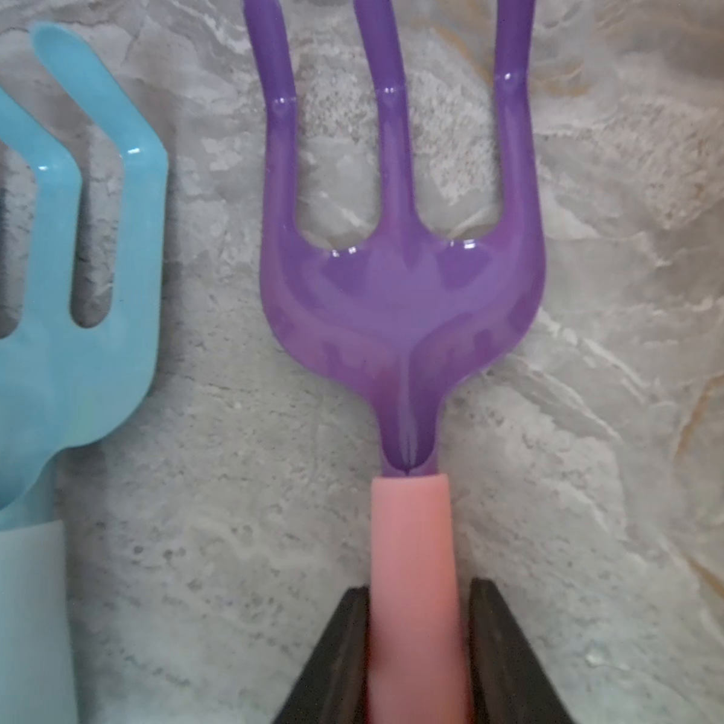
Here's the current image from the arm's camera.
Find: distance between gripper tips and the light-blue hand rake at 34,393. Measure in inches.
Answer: The distance from the fingertips to the light-blue hand rake at 34,393 is 4.2 inches.
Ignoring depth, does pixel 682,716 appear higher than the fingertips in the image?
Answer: No.
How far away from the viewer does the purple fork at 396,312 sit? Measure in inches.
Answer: Measured from the camera, the purple fork at 396,312 is 3.7 inches away.
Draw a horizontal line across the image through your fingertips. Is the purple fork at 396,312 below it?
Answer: No.
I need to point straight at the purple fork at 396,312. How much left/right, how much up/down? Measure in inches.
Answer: In the wrist camera view, aligning the jaws with the purple fork at 396,312 takes a move of 0.2 inches left and 2.2 inches up.
